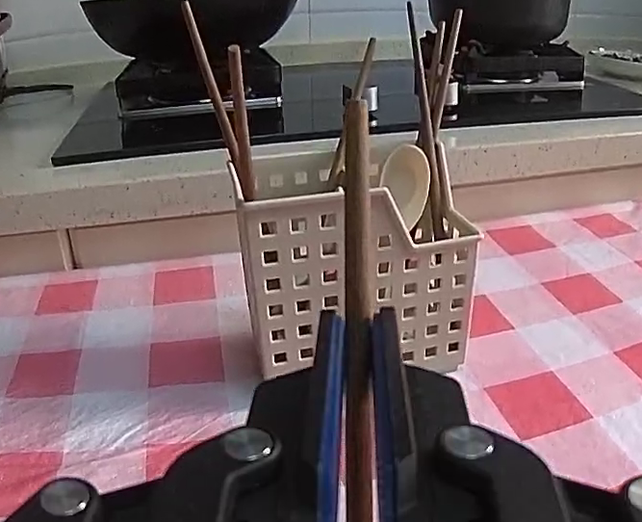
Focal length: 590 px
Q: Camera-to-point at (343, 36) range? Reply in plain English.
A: 1.077 meters or so.
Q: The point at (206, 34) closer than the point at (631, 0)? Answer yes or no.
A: Yes
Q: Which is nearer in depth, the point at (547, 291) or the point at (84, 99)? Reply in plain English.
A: The closer one is the point at (547, 291).
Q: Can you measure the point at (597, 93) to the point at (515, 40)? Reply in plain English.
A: It's about 0.144 meters.
